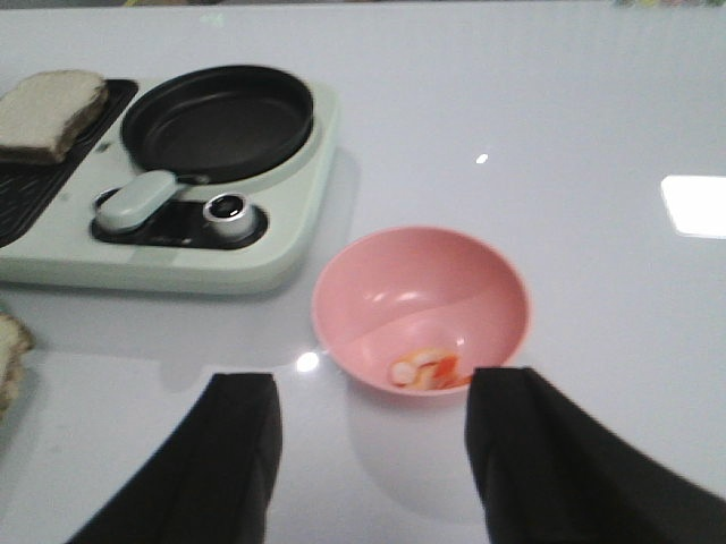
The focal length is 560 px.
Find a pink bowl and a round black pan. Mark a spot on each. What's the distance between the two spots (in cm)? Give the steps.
Pink bowl: pixel (410, 289), depth ≈ 38.7 cm
Round black pan: pixel (225, 124), depth ≈ 49.7 cm
Difference across the image ≈ 20.9 cm
Depth difference = 49.7 − 38.7 = 11.0 cm
Total distance = √(difference across the image² + depth difference²) = √(20.9² + 11.0²) = 23.6 cm
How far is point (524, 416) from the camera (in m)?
0.096
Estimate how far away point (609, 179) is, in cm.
49.0
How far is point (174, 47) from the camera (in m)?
0.746
